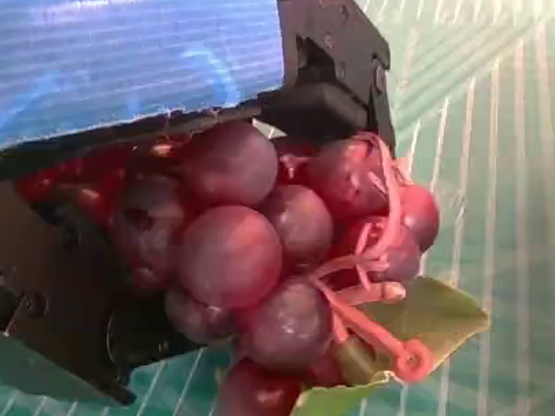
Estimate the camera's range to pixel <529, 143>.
I'd estimate 21.2cm.
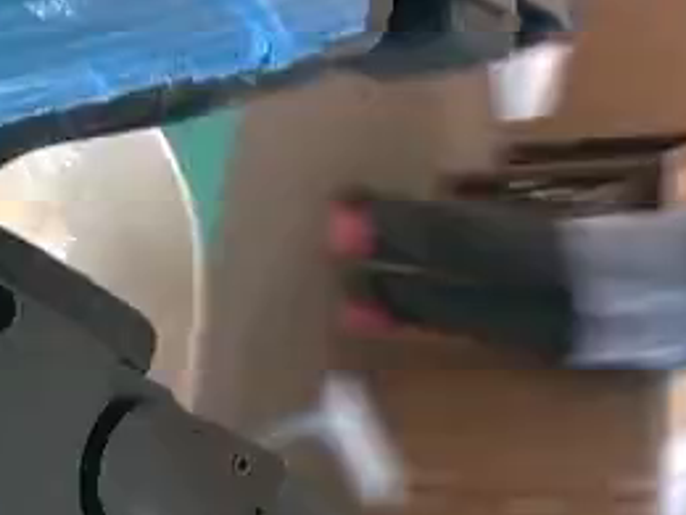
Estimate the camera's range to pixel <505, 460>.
I'd estimate 247.1cm.
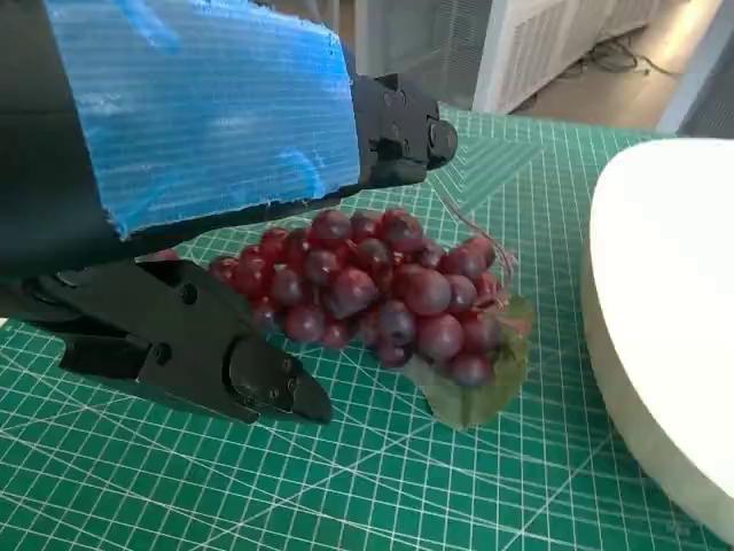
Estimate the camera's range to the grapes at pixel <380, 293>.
I'd estimate 18.8cm.
